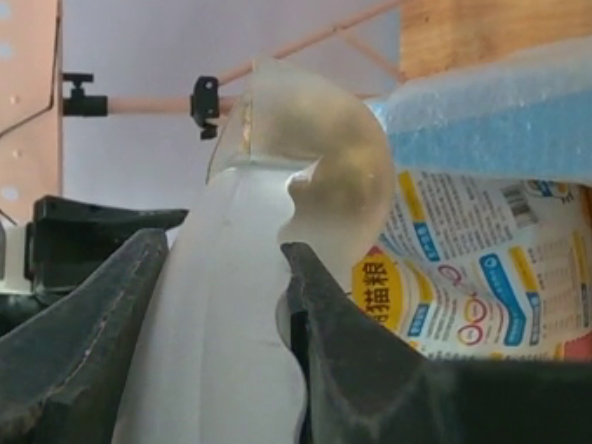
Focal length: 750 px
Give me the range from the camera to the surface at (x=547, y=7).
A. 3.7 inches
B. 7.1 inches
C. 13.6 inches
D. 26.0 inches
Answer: D
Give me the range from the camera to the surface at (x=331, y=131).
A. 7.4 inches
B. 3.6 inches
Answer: A
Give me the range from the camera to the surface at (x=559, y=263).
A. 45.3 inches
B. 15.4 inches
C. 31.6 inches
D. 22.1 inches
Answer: D
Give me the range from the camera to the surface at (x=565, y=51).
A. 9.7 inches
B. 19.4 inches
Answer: B
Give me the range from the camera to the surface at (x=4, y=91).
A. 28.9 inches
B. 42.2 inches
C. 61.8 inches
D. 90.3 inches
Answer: A
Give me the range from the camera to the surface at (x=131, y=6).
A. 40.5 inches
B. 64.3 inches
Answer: A
